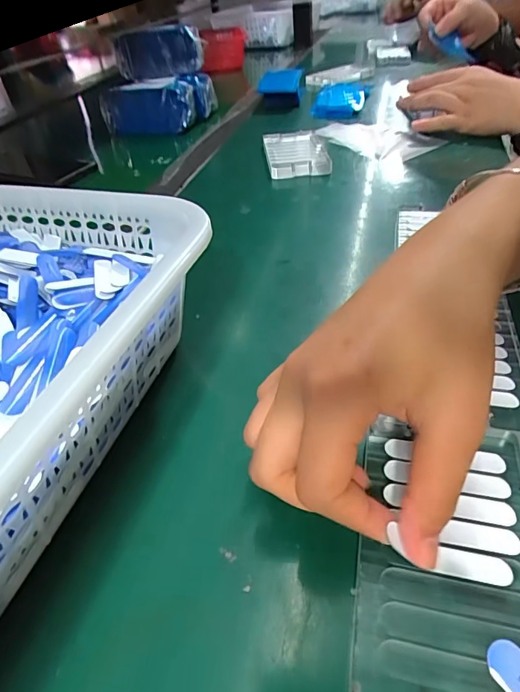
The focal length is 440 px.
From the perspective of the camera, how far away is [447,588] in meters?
0.161

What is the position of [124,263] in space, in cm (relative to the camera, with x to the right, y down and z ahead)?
(-8.1, -4.9, 26.2)

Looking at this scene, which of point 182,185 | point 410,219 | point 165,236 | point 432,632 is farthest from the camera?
point 182,185

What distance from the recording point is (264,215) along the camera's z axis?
0.418 meters

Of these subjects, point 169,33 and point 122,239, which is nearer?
point 122,239

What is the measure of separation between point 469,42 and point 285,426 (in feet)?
2.435

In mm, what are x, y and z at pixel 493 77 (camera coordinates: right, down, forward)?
(279, -321, 522)

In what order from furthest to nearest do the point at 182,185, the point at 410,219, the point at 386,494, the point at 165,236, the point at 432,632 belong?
the point at 182,185
the point at 410,219
the point at 165,236
the point at 386,494
the point at 432,632

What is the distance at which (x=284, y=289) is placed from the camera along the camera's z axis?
333 millimetres

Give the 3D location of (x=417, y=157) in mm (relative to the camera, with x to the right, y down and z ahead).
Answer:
(183, -219, 505)

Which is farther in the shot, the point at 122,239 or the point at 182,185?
the point at 182,185

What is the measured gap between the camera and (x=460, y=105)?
52.2cm

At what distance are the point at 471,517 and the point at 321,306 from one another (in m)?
0.174

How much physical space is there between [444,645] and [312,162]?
0.453 meters

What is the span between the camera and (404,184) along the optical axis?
44.4cm

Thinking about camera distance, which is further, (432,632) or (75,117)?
(75,117)

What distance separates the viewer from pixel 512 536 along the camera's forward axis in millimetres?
173

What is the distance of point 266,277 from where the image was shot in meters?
0.344

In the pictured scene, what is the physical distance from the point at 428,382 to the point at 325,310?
16.9 centimetres

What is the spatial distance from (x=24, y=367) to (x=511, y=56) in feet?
2.625

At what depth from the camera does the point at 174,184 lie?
48.5cm

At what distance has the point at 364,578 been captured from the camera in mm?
167

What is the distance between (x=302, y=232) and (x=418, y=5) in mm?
968
